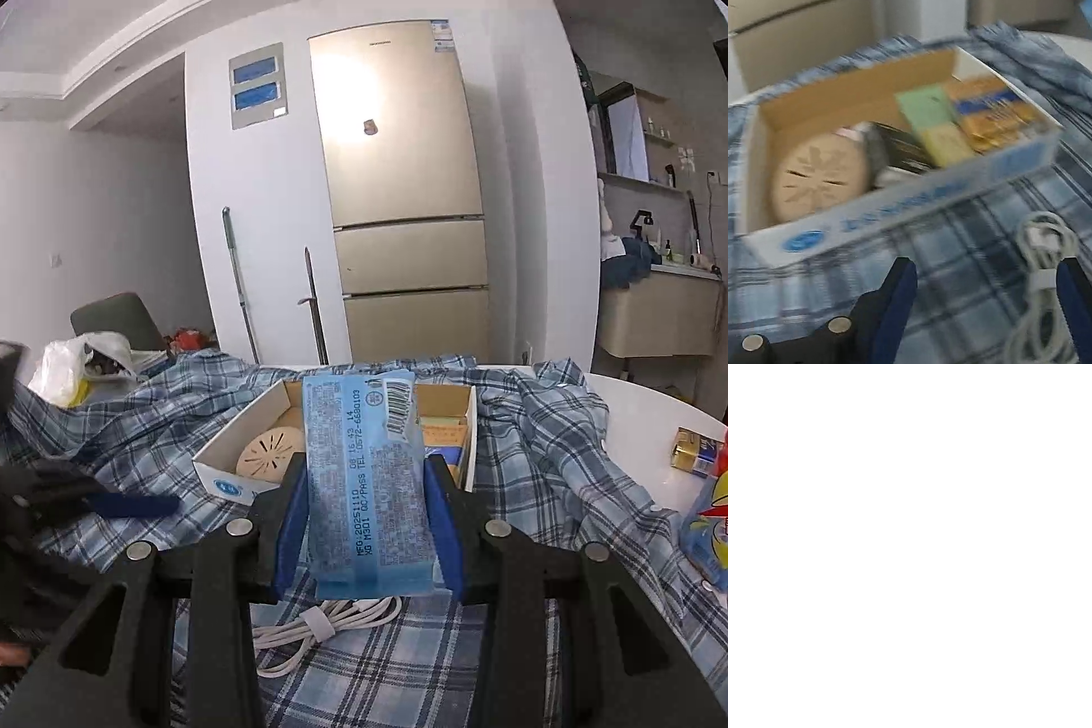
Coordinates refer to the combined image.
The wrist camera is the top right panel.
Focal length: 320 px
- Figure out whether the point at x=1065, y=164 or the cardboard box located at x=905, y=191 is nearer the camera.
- The cardboard box located at x=905, y=191
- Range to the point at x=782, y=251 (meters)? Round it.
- 0.19m
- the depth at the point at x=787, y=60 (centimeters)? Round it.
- 103cm
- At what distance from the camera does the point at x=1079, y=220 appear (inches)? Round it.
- 8in
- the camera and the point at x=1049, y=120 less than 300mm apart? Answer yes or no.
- Yes
